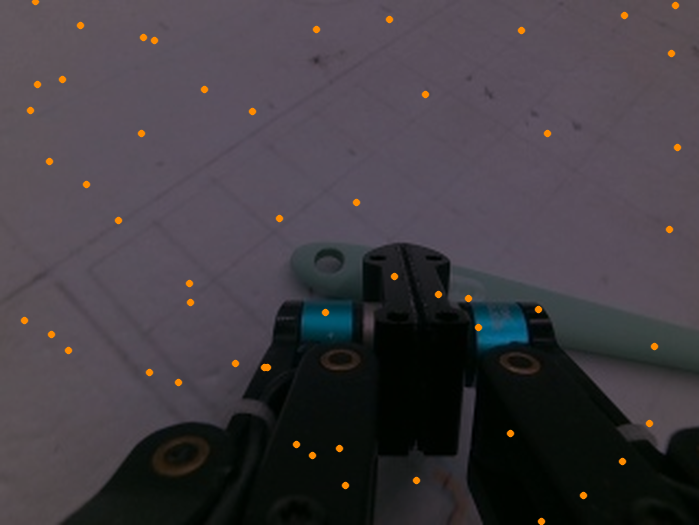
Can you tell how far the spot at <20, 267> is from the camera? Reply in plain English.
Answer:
Roughly 11cm from the viewpoint.
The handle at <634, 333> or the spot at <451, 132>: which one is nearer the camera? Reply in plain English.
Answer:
The closer one is the handle at <634, 333>.
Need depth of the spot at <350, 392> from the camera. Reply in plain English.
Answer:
It's about 6cm away.
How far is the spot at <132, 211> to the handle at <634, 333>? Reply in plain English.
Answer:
Roughly 13cm.
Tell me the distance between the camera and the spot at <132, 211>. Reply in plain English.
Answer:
It's roughly 12cm from the lens.
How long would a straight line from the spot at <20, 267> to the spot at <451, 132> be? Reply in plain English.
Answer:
Looks like 12cm.
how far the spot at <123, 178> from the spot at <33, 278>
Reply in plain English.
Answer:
Somewhere around 3cm.
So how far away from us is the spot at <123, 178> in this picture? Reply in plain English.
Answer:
Estimated at 13cm.
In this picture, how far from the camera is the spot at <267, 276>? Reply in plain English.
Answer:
Roughly 11cm.
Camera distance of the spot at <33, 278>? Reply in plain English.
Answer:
About 11cm from the camera.
